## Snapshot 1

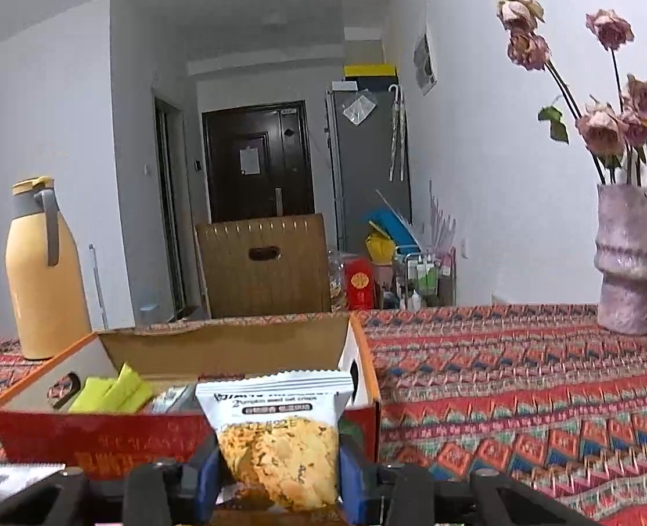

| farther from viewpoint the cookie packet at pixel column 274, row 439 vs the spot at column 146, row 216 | the spot at column 146, row 216 |
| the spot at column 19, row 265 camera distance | 586 millimeters |
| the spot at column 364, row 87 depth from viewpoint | 3099 millimeters |
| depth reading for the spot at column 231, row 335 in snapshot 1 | 493 millimeters |
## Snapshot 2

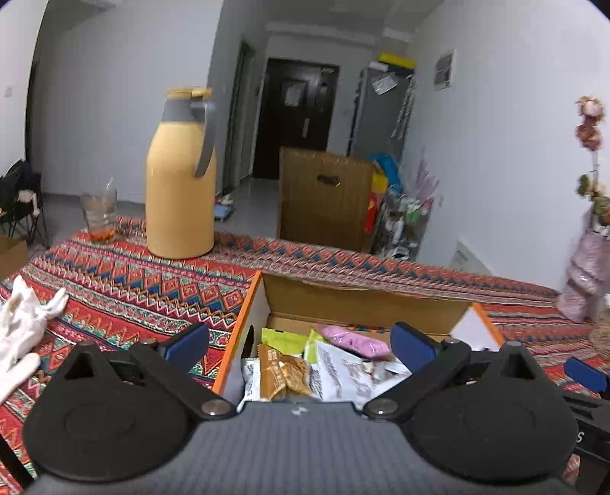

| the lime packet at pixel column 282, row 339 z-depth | 309 millimeters |
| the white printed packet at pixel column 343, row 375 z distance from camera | 244 millimeters |
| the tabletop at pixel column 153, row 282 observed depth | 417 millimeters |
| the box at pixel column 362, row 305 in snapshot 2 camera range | 384 millimeters |
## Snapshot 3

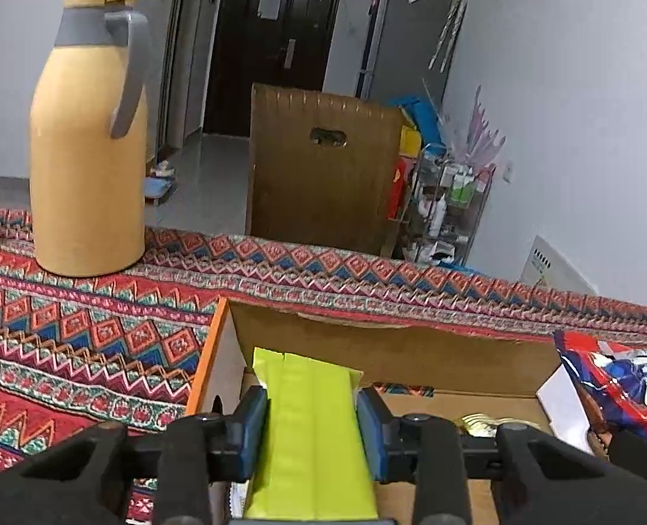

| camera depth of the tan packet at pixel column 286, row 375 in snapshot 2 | 208 millimeters |
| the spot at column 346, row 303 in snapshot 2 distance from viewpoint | 384 millimeters |
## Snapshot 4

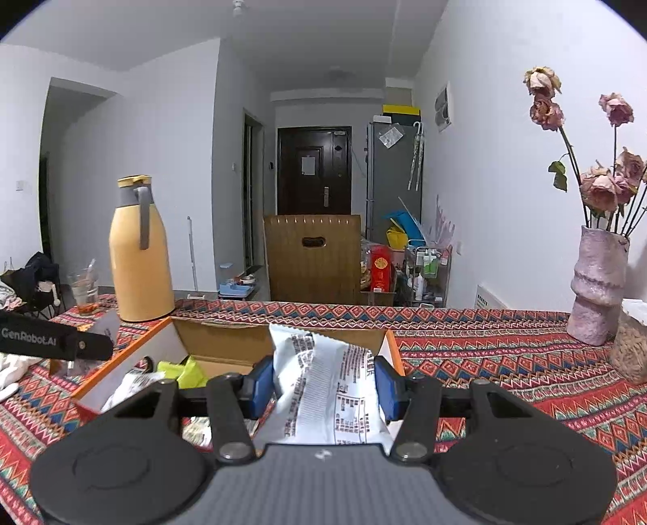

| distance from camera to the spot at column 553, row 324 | 547 millimeters |
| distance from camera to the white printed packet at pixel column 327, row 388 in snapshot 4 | 122 millimeters |
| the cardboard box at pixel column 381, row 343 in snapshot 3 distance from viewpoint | 359 millimeters |
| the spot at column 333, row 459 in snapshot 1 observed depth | 118 millimeters |
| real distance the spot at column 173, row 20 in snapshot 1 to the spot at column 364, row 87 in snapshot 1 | 1896 millimeters |
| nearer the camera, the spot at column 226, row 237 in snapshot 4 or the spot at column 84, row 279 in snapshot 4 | the spot at column 84, row 279 in snapshot 4 |
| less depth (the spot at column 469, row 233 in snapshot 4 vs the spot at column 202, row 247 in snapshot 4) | the spot at column 469, row 233 in snapshot 4 |
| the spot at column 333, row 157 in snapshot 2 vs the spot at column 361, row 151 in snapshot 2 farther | the spot at column 361, row 151 in snapshot 2 |
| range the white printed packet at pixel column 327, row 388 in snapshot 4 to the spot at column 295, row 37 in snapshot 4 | 3441 millimeters |
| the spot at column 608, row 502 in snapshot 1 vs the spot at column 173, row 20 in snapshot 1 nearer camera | the spot at column 608, row 502 in snapshot 1 |
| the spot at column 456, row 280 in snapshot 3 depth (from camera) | 595 millimeters |
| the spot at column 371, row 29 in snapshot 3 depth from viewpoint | 2677 millimeters |
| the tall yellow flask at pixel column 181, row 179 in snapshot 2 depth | 438 millimeters |
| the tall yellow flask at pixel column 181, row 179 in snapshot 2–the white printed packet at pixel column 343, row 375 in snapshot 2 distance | 388 millimeters |
